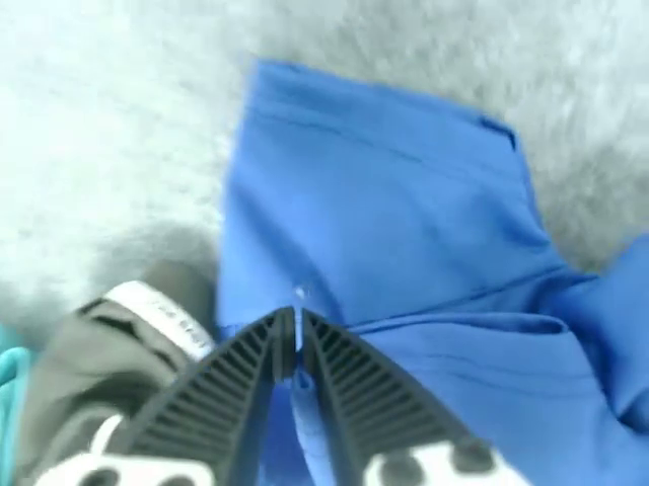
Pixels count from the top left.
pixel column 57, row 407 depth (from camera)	161mm
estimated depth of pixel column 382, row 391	93mm
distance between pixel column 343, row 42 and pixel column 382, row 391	130mm
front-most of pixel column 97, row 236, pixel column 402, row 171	Pixel column 402, row 171
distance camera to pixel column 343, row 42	171mm
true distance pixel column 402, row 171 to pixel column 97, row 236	130mm
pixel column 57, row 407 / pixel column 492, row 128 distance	183mm
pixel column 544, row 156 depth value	173mm
